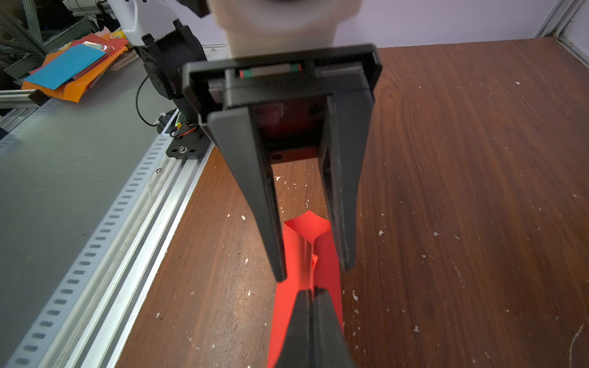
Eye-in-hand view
Input: Quick one: point (x=461, y=312) or point (x=322, y=151), which is farther out from the camera?
Output: point (x=461, y=312)
Input: Quick one: point (x=433, y=286) or point (x=200, y=153), which is farther out from the camera?
Output: point (x=200, y=153)
Input: Quick one: point (x=440, y=243) or point (x=247, y=162), which is farther out from the camera?
Output: point (x=440, y=243)
Input: Can you tell if point (x=168, y=60) is more than 200 millimetres away from the camera? (Y/N)
Output: Y
